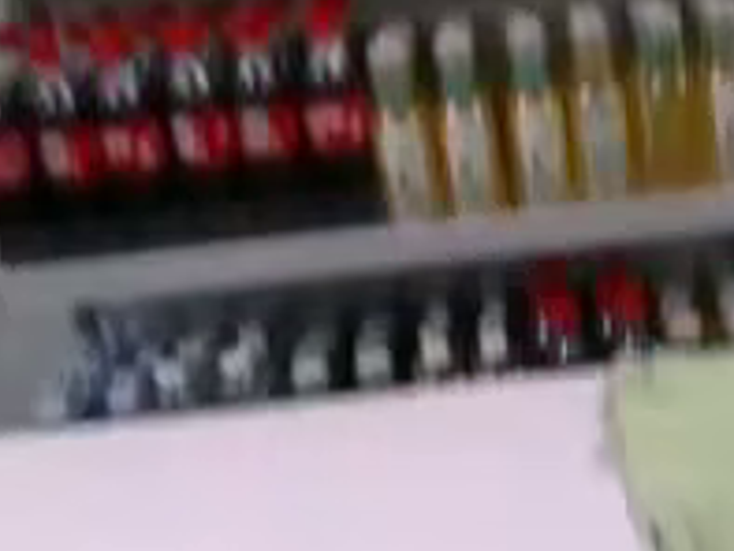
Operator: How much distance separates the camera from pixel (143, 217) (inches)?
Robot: 56.8
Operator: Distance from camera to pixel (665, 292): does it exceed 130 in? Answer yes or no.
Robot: no
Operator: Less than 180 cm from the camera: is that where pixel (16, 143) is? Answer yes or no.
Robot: yes
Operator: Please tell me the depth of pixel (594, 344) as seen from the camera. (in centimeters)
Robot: 140.9
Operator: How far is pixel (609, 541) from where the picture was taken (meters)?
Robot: 0.496
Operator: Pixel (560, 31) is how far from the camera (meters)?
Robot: 1.372
